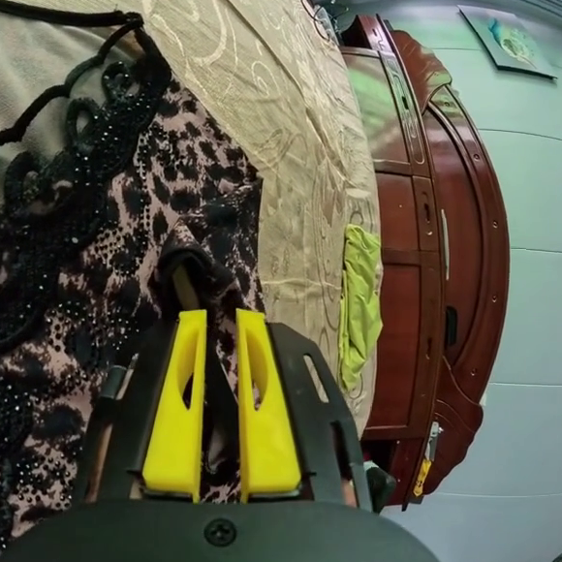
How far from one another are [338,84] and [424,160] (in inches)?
19.77

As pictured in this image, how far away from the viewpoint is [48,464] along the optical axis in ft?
0.283

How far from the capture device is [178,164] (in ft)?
0.641

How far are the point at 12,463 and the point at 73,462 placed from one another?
0.128 ft

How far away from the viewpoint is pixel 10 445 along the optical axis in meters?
0.069

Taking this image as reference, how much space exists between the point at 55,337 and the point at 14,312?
28 mm

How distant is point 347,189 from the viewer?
943mm

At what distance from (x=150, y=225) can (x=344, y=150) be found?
3.172ft

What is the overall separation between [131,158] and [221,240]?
98 millimetres

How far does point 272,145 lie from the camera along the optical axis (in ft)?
1.221

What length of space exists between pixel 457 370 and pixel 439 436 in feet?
1.089

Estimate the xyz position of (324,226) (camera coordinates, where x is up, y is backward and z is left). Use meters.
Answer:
(0.134, -0.669, -0.107)

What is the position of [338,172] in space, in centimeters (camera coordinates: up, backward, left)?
(34.2, -84.5, -19.1)

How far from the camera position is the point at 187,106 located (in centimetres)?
19.9

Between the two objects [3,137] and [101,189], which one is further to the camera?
[101,189]

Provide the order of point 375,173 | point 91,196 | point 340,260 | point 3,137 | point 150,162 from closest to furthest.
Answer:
point 3,137 → point 91,196 → point 150,162 → point 340,260 → point 375,173

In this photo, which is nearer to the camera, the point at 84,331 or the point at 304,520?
the point at 304,520

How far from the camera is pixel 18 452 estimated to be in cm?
7.2

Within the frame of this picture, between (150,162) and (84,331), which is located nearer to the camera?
(84,331)

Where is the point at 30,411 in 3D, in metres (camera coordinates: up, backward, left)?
(-0.062, -0.084, 0.121)

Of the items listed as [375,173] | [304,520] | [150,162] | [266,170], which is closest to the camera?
[304,520]

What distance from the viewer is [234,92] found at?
28.1cm

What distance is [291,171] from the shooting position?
448 mm
